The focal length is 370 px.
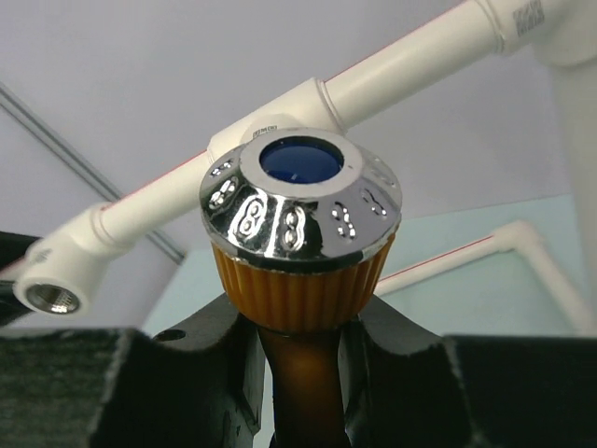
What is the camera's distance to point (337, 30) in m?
0.446

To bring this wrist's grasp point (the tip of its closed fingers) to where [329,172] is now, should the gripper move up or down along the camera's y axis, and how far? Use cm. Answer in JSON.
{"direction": "up", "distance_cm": 2.8}

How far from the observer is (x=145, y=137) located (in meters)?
0.710

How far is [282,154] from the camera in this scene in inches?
3.10

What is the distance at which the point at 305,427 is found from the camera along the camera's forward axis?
91mm

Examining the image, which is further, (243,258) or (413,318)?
(413,318)

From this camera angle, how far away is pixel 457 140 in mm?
501

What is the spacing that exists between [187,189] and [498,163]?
458 millimetres

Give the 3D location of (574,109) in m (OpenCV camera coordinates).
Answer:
(0.133, -0.057, 0.177)

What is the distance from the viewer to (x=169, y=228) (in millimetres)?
946

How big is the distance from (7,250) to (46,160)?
2.172ft

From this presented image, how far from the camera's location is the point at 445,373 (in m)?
0.039

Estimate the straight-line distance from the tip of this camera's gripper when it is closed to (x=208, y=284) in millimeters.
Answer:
741

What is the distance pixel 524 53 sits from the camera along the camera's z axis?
399 millimetres

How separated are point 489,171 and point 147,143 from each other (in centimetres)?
61.4

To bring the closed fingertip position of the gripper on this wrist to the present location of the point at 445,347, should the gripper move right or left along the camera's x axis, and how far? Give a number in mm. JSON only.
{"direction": "right", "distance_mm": 16}

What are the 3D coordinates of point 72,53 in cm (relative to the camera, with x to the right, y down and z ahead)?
(-39.1, -29.3, 61.1)

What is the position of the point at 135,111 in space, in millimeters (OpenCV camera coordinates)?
(-307, -211, 666)

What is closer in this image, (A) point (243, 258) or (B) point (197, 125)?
(A) point (243, 258)

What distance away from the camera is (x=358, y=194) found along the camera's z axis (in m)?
0.070

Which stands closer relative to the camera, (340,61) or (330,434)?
(330,434)

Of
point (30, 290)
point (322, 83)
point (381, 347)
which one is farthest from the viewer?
point (30, 290)

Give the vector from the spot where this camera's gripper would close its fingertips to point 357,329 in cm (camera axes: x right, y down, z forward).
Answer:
(1.3, 0.6, -6.8)

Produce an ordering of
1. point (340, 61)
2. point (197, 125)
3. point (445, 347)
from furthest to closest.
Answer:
point (197, 125) > point (340, 61) > point (445, 347)

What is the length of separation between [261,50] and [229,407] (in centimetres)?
51.1

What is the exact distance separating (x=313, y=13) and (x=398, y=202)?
444 mm

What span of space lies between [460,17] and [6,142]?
89.4cm
